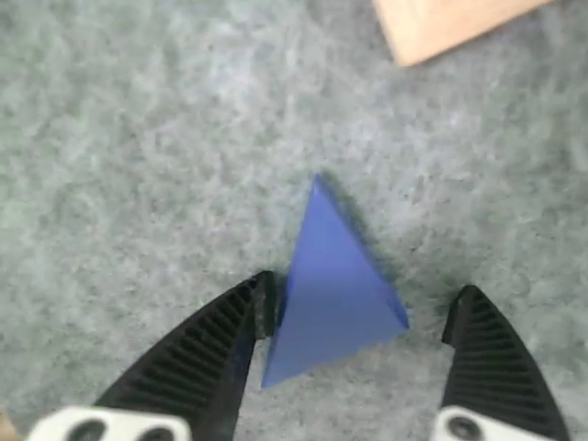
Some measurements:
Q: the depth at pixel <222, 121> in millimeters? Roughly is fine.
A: 97
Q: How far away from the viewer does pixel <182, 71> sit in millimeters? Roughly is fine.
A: 92
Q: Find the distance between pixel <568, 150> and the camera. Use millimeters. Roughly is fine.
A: 98
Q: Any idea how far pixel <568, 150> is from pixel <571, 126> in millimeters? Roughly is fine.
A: 6
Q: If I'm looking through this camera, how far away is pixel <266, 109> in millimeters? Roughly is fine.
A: 95
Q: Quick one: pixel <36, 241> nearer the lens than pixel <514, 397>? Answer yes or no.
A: no
